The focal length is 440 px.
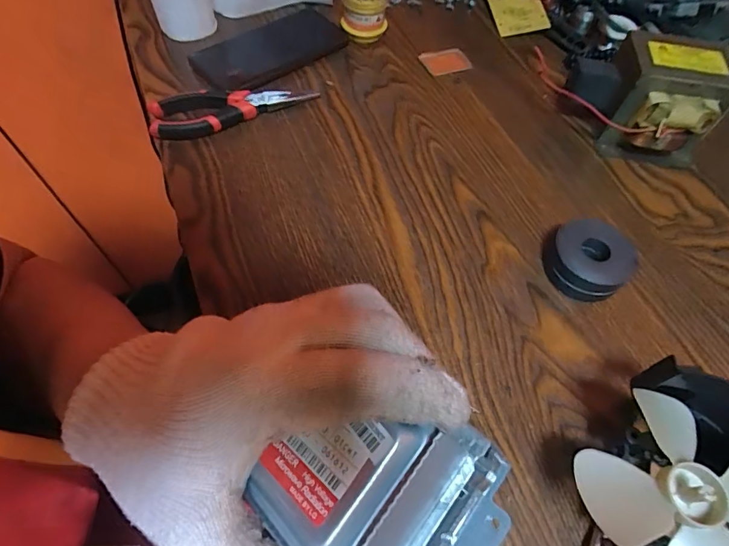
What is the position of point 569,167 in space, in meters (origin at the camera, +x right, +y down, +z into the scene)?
(0.196, -0.101, 0.420)

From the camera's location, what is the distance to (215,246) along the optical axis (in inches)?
14.13

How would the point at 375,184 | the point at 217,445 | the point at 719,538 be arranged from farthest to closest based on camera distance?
the point at 375,184 → the point at 719,538 → the point at 217,445

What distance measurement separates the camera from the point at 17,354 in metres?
0.266

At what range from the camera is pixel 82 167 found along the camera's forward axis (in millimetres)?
763

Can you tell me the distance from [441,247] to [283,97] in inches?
8.52

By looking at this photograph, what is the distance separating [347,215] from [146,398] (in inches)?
9.15

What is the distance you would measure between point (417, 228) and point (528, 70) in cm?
23.1

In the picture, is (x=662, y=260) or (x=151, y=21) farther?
(x=151, y=21)

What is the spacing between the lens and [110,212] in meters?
0.829

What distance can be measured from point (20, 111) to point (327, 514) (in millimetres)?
784

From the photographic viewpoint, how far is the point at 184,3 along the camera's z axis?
1.721ft

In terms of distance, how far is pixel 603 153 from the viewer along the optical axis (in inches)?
16.27

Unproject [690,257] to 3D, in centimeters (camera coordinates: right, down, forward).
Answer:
(26.7, -1.3, 36.1)

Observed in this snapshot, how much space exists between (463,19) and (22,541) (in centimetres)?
57.7

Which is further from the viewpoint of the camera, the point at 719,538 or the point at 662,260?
the point at 662,260

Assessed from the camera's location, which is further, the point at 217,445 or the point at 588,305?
the point at 588,305

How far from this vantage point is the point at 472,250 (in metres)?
0.366

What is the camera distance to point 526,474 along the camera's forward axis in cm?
27.7

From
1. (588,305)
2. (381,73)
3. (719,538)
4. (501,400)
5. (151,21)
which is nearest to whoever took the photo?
(719,538)

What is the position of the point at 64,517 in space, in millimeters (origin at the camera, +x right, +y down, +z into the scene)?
(-154, 126, 226)

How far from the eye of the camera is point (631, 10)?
478 mm

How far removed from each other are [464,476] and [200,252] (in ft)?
0.872
